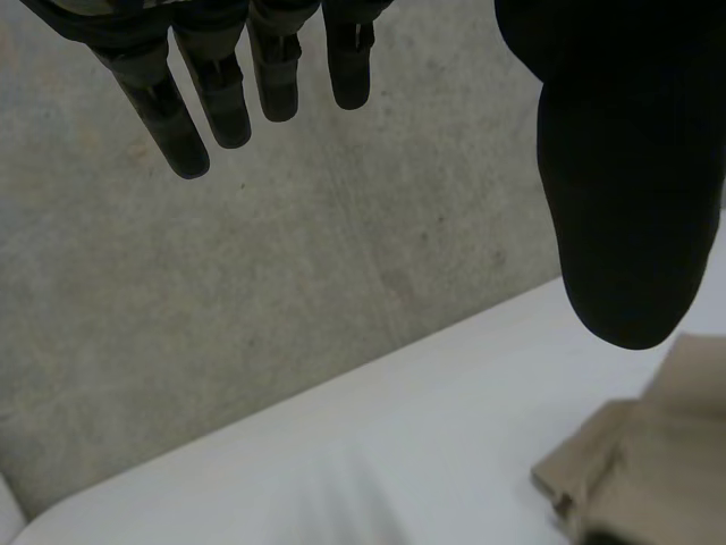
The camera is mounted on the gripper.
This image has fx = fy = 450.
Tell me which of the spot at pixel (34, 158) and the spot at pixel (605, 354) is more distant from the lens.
the spot at pixel (34, 158)
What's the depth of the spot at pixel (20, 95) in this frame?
approximately 56.6 cm
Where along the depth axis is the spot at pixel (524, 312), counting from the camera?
approximately 67.2 cm
